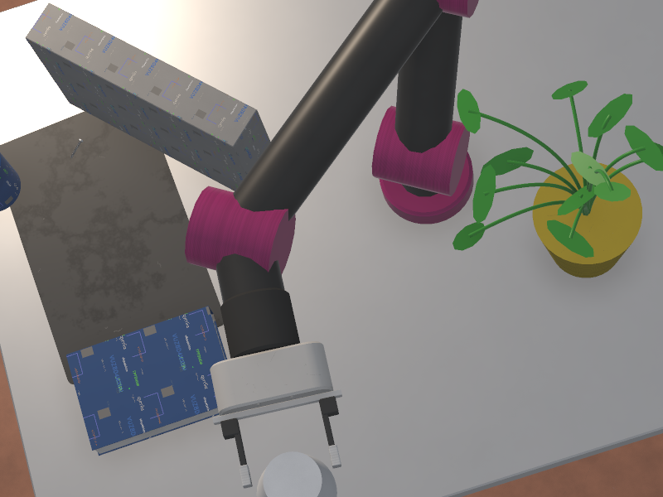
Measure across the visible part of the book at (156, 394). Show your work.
Physical size ≈ 12.5 cm
Edge pixels: (135, 330), (169, 431)
Apparent size = √((169 − 135)² + (431 − 330)²) = 107 px
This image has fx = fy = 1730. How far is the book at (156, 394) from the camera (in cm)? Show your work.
Distance from the camera = focal length × physical size / apparent size = 1730 × 12.5 / 107 = 202.1 cm
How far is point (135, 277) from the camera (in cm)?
207.4
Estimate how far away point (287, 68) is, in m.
2.14
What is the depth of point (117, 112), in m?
2.06
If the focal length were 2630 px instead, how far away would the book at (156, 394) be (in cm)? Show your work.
Distance from the camera = focal length × physical size / apparent size = 2630 × 12.5 / 107 = 307.2 cm
